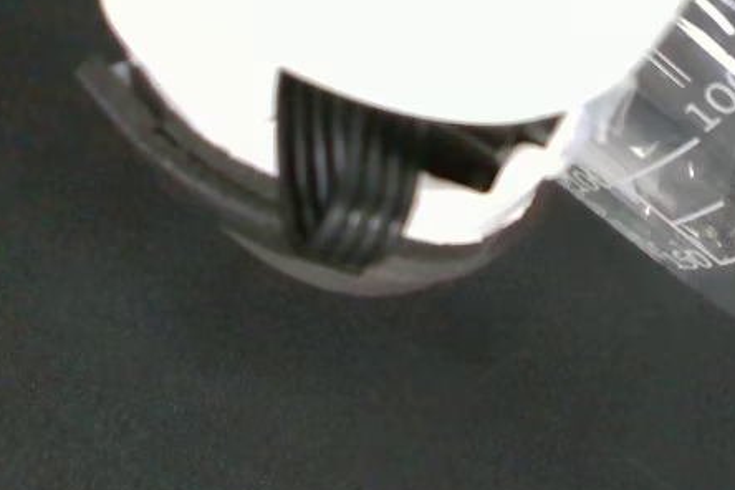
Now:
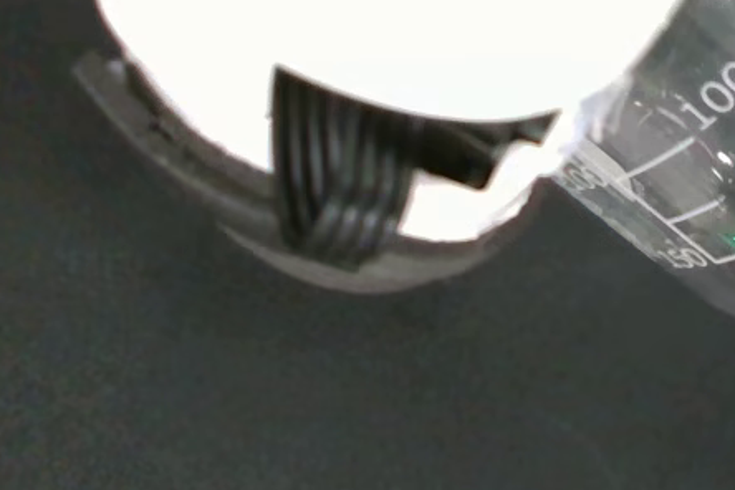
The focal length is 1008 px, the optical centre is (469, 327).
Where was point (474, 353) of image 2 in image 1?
[528, 384]
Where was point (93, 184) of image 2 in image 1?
[121, 224]
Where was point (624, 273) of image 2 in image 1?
[690, 293]
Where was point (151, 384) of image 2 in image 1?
[187, 427]
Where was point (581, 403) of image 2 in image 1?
[650, 435]
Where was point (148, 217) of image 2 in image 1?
[177, 255]
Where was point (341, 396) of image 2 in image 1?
[387, 434]
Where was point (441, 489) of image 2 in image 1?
out of view
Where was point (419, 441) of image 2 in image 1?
[473, 480]
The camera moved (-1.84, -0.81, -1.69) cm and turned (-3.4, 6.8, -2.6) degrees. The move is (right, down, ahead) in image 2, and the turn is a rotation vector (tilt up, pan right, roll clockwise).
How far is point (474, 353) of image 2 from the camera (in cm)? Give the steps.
Same point in image 1: (528, 384)
Lens distortion: small
Without the rotation = (528, 384) rotated by (3.4, -6.8, 2.6) degrees = (407, 324)
Shift in x = 407 - 474 = -67 px
Pixels from centre = 407 - 469 = -62 px
Depth = (focal length × move right - pixels from centre × move ahead) / shift = (1008 × (-1.84) - (-62) × (-1.69)) / (-67) = (-1854.72 - 104.78) / (-67) = -1959.5 / (-67) = 29.2 cm
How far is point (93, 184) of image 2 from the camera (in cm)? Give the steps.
Same point in image 1: (121, 224)
Lens distortion: small
Without the rotation = (121, 224) rotated by (3.4, -6.8, 2.6) degrees = (-16, 137)
Shift in x = -16 - 93 = -109 px
Pixels from centre = -16 - 469 = -485 px
Depth = (focal length × move right - pixels from centre × move ahead) / shift = (1008 × (-1.84) - (-485) × (-1.69)) / (-109) = (-1854.72 - 819.65) / (-109) = -2674.37 / (-109) = 24.5 cm
